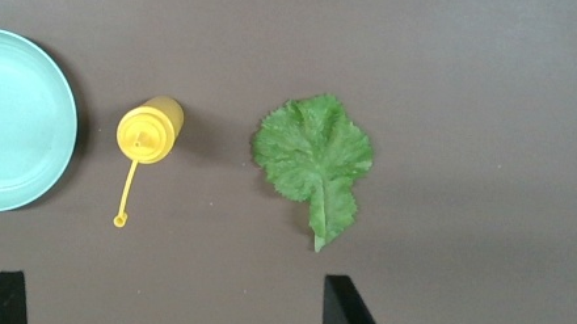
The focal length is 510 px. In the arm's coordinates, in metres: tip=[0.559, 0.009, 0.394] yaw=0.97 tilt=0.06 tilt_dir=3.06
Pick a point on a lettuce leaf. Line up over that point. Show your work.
Lettuce leaf: pixel (312, 152)
Where the gripper would land: (210, 132)
Gap right in the picture ≈ 0.110 m
Gap up in the picture ≈ -0.023 m
Picture right, in the arm's axes = (cos(yaw), sin(yaw)) = (cos(0.97), sin(0.97)) = (0.565, 0.825)
Picture up, in the arm's axes = (-sin(yaw), cos(yaw)) = (-0.825, 0.565)
Move = gap right × picture right + gap up × picture up = 0.110 × (0.565, 0.825) + (-0.023) × (-0.825, 0.565) = (0.081, 0.078) m
New position = tip + move = (0.559, 0.009) + (0.081, 0.078) = (0.640, 0.087) m
Length of the move = √(0.081² + 0.078²) = 0.112 m
Lined up before moving (within 0.02 m)? 0.112 ≥ 0.02, so no
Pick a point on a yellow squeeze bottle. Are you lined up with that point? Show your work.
Yellow squeeze bottle: pixel (150, 126)
Where the gripper would land: (210, 132)
Gap right in the picture ≈ -0.044 m
Gap up in the picture ≈ 0.024 m
Picture right, in the arm's axes = (cos(yaw), sin(yaw)) = (cos(0.97), sin(0.97)) = (0.565, 0.825)
Picture up, in the arm's axes = (-sin(yaw), cos(yaw)) = (-0.825, 0.565)
Move = gap right × picture right + gap up × picture up = -0.044 × (0.565, 0.825) + 0.024 × (-0.825, 0.565) = (-0.045, -0.023) m
New position = tip + move = (0.559, 0.009) + (-0.045, -0.023) = (0.514, -0.014) m
Length of the move = √((-0.045)² + (-0.023)²) = 0.051 m
Lined up (within 0.02 m)? 0.051 ≥ 0.02, so no
